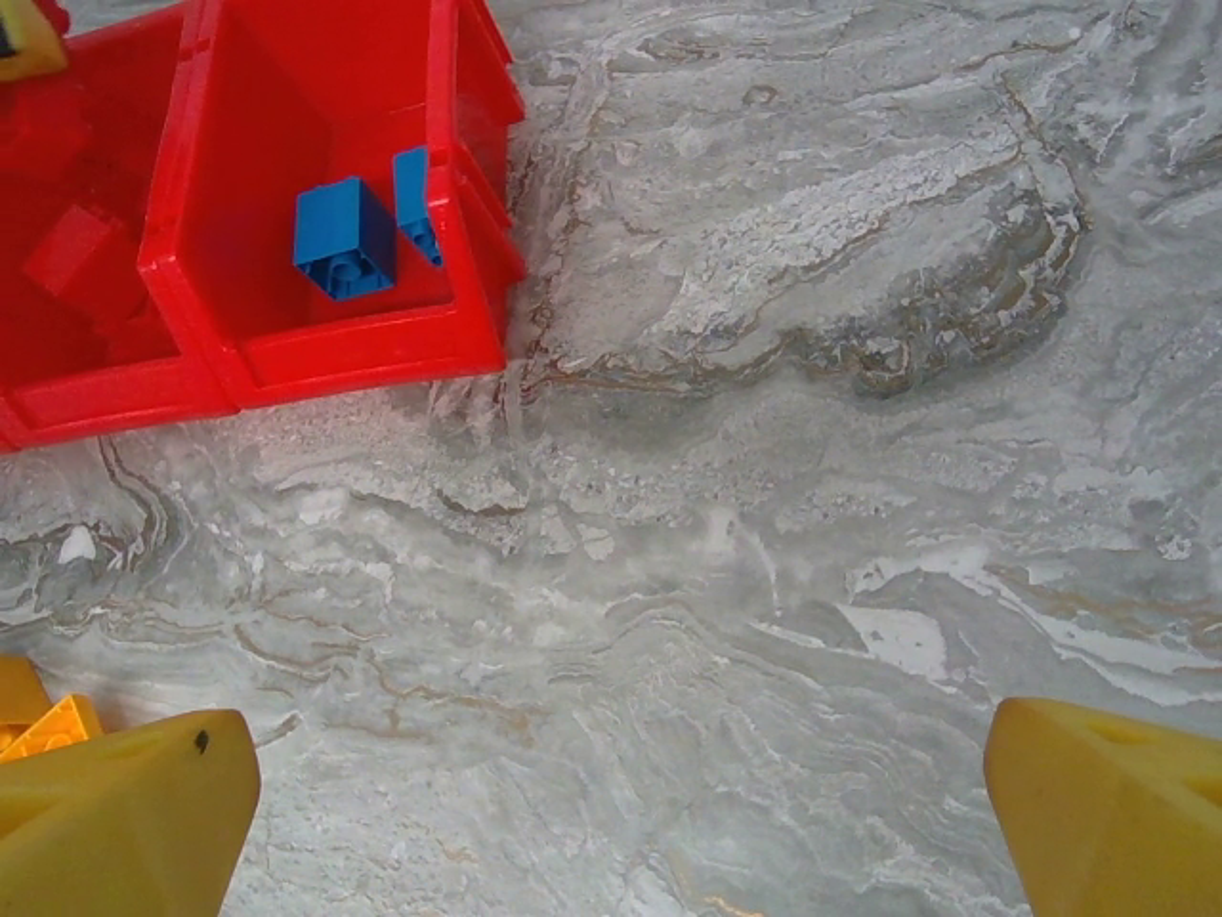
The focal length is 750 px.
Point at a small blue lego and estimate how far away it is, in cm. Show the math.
Location: (346, 228)
Opposite edges: (345, 180), (345, 298)
Apparent span = 298 - 180 = 118 px
True span ~ 5.1 cm
Depth = focal length * true span / apparent span = 750 * 5.1 / 118 = 32.4 cm
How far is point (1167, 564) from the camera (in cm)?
22.9
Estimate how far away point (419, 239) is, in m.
0.32
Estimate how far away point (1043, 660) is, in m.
0.23
